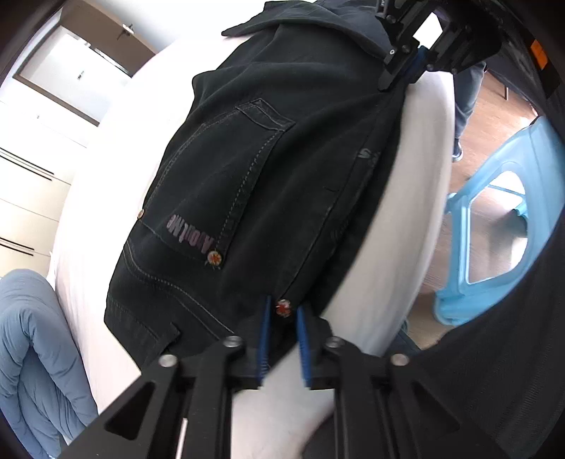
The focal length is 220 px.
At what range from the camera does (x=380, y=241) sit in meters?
0.12

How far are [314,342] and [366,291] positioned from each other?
4.9cm

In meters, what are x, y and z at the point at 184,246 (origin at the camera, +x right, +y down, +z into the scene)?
(-0.068, 0.002, 0.139)

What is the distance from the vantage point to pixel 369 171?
0.12 meters

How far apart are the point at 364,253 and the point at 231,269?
8.1 cm

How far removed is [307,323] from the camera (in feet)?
0.32

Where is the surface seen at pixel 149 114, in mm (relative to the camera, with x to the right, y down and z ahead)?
(-317, -306, 371)

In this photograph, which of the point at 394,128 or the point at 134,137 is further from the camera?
the point at 134,137

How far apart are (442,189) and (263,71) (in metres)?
0.19

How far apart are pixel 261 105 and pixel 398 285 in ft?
0.57

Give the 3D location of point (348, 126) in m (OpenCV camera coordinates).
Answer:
(0.047, -0.085, 0.135)

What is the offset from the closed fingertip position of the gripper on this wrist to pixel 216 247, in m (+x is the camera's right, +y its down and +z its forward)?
(-0.043, -0.032, 0.008)

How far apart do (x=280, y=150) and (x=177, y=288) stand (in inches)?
4.84

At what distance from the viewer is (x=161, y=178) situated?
0.534ft

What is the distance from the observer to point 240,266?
5.14 inches

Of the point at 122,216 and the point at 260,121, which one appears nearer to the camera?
the point at 260,121

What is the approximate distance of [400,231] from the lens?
0.12 metres

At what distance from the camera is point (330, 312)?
11.6 centimetres

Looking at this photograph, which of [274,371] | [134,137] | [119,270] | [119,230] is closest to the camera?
[274,371]

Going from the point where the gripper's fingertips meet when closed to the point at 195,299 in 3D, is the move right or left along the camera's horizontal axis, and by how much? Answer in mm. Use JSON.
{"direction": "left", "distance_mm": 60}

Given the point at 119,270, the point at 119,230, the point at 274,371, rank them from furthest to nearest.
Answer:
the point at 119,230
the point at 119,270
the point at 274,371

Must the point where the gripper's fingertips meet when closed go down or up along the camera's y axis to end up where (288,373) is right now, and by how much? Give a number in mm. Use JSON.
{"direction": "down", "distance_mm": 39}

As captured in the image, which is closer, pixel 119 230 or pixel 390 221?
pixel 390 221

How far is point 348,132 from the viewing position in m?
0.13

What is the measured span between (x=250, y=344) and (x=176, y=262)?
3.59 inches

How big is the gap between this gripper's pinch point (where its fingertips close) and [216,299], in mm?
43

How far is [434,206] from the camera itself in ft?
0.37
